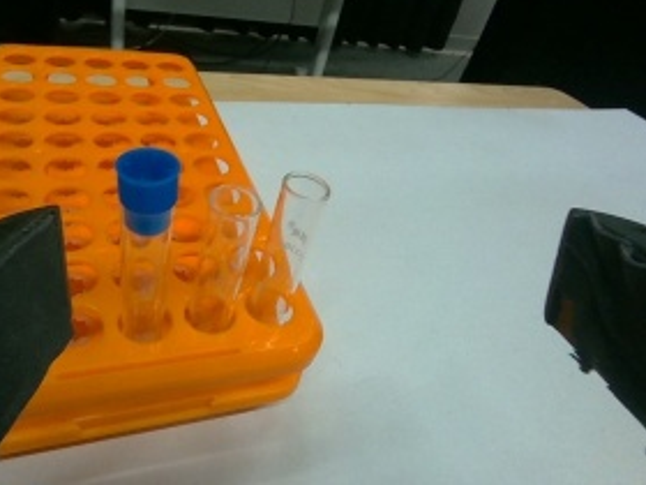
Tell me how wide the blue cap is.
It's about 14mm across.
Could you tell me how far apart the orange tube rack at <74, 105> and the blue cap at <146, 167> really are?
Just about 161mm.
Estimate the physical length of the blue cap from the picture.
Around 23mm, longest side.
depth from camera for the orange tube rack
Close to 268mm.
